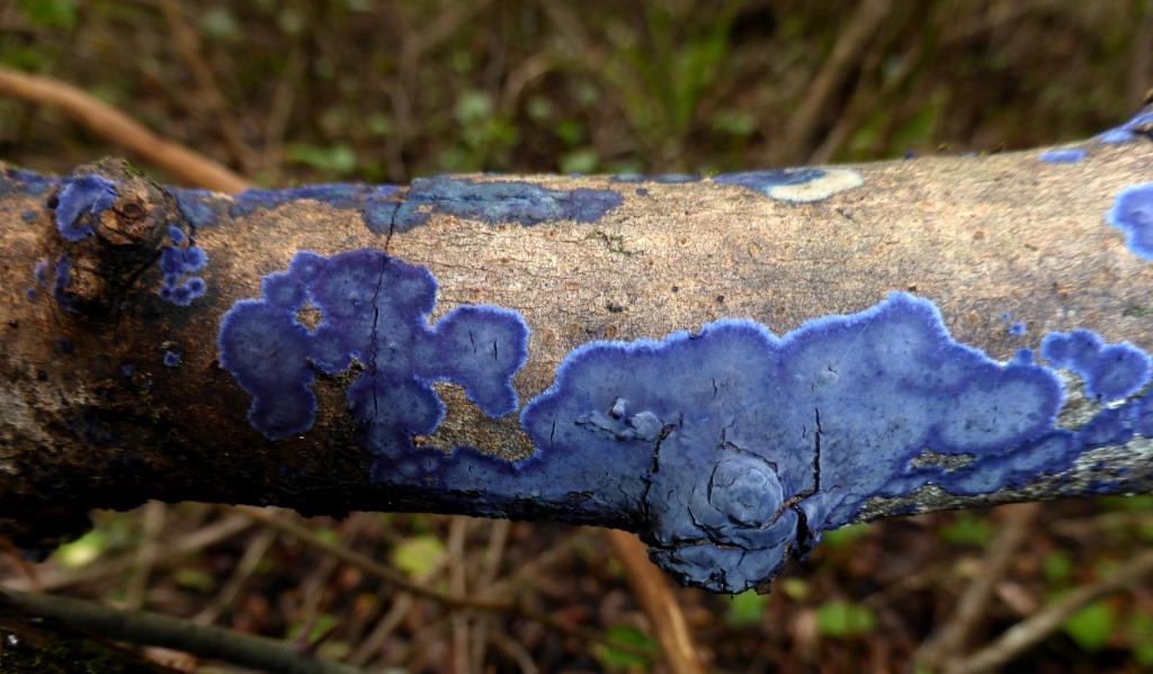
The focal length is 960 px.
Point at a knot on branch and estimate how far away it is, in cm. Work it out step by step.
Pixel: (106, 235)
Endpoints: (64, 308), (141, 173)
Apparent size = √((141 - 64)² + (308 - 173)²) = 155 px
Real size ≈ 2.1 cm
Depth = focal length × real size / apparent size = 960 × 2.1 / 155 = 13.0 cm
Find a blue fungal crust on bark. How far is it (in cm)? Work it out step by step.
Pixel: (794, 428)
Endpoints: (539, 450), (1056, 410)
Apparent size = √((1056 - 539)² + (450 - 410)²) = 519 px
Real size ≈ 7.2 cm
Depth = focal length × real size / apparent size = 960 × 7.2 / 519 = 13.3 cm
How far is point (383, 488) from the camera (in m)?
0.140
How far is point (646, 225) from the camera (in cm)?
13.8
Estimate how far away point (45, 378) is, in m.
0.133
